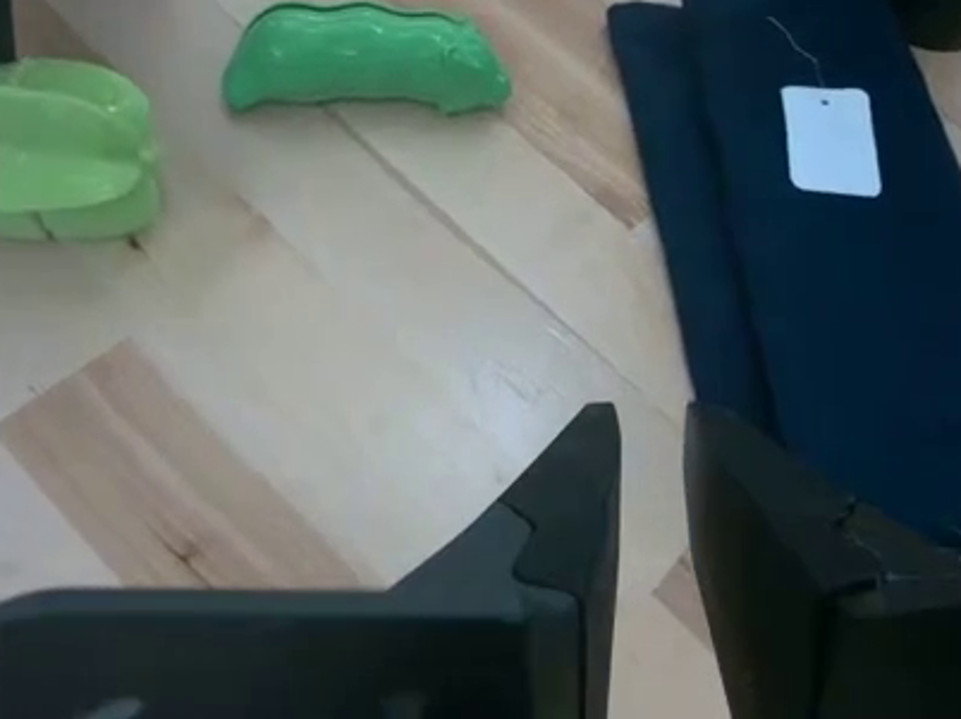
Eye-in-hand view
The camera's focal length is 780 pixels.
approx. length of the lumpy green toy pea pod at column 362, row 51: 85 millimeters
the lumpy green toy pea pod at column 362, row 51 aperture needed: 32 millimeters
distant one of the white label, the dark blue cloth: The white label
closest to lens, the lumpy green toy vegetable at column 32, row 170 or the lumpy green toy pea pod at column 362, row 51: The lumpy green toy vegetable
